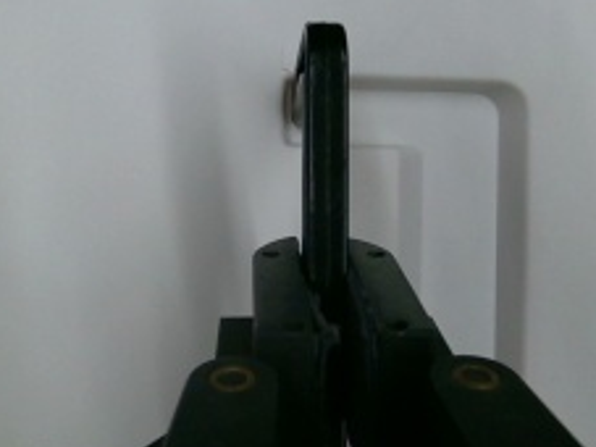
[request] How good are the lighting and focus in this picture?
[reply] The lighting is dim and the picture is soft, with little detail visible in the darkest areas.
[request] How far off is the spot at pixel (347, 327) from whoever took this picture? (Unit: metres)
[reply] Approximately 0.087 m
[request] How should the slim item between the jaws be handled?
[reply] Keep a steady grip on its flat sides and move it slowly so it doesn't knock against the pale surface behind it.
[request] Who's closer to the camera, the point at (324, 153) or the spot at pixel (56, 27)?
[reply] The point at (324, 153)
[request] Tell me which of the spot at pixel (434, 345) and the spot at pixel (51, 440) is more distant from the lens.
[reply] The spot at pixel (51, 440)
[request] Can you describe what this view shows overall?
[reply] A black two-fingered gripper reaches in from the bottom, with a dark, slim upright object between its fingers. Behind it is a pale, plain surface with rounded, grooved outlines on the right side.
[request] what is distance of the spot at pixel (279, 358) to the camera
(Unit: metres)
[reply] Approximately 0.076 m
